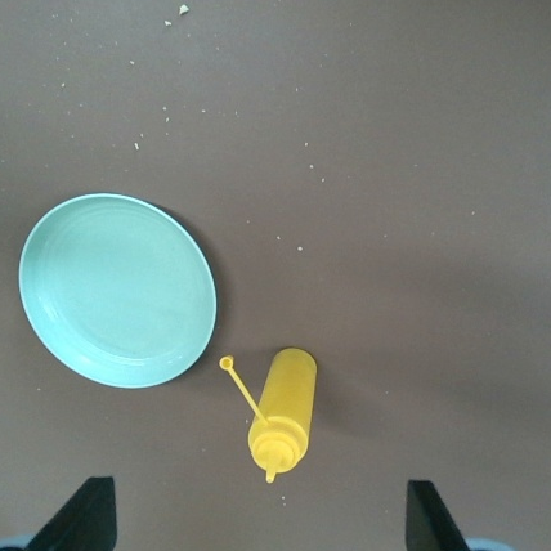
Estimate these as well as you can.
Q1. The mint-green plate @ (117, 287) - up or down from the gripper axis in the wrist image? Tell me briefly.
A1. Up from the camera's view.

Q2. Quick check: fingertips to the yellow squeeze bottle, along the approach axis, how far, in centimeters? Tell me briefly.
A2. Estimated 21.0 cm.

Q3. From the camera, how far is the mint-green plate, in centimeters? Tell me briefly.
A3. The mint-green plate sits about 50.7 cm away.

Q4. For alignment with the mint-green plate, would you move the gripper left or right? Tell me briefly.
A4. That's left.

